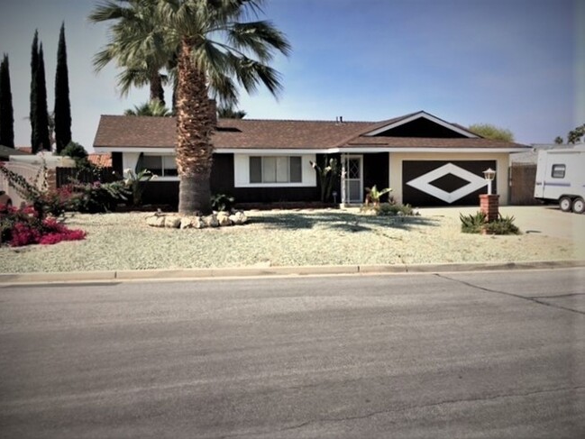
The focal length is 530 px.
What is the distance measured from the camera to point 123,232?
13778 mm

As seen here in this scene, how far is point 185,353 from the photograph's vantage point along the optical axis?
206 inches

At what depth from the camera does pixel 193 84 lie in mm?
14748

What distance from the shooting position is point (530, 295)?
309 inches

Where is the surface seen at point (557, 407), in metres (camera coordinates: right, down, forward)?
(2.01, 1.43, 4.01)

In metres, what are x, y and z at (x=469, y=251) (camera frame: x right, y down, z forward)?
(3.86, 0.71, 11.57)

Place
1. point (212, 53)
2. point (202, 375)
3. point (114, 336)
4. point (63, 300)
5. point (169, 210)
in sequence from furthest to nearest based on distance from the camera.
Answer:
point (169, 210), point (212, 53), point (63, 300), point (114, 336), point (202, 375)

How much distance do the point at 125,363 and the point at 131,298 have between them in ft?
9.63

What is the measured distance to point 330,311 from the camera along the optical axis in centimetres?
692

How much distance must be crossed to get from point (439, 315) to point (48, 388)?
4.50m

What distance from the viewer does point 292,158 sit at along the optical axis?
76.2ft

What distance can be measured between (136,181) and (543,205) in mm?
17899

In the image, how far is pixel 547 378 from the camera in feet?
15.0

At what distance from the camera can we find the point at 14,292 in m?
8.25

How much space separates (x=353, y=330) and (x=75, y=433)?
3265 millimetres

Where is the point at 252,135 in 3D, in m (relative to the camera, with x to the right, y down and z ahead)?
(-1.77, -3.75, 23.67)

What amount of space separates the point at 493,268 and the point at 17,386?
8.74m

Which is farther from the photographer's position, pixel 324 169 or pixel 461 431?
pixel 324 169

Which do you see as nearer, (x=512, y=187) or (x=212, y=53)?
(x=212, y=53)

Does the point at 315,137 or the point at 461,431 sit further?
the point at 315,137

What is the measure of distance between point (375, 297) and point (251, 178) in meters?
15.5

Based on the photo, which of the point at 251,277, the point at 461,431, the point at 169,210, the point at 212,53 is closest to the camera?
the point at 461,431

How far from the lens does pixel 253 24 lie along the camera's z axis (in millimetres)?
14843
